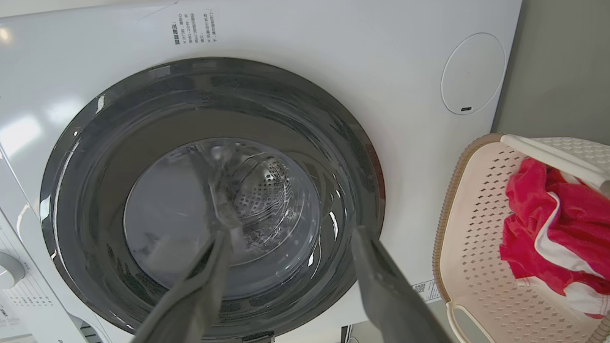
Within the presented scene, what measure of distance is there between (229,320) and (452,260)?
1.358ft

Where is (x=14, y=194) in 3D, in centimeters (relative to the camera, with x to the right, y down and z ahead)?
(-40.2, 2.9, 38.5)

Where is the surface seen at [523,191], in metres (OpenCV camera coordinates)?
(0.285, 0.026, 0.403)

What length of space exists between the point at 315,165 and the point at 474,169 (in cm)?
22.8

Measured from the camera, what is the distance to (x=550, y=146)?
332 mm

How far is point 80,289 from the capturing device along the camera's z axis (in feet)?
1.329

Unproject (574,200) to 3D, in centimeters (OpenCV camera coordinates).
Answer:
(31.5, 3.4, 35.8)

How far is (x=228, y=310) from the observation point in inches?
21.05

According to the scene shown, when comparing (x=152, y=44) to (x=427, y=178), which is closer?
(x=152, y=44)

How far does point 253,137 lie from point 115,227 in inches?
9.36

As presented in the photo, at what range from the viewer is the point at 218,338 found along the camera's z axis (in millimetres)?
516

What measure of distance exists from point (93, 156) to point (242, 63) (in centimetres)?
22.2

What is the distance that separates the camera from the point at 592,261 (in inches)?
12.44

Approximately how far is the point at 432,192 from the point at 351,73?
260mm

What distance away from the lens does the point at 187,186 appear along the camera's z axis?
0.452m

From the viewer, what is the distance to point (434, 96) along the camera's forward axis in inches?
19.55

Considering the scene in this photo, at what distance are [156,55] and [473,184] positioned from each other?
1.531ft

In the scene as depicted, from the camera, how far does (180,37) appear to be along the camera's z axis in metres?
0.378

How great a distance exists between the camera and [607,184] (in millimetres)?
253
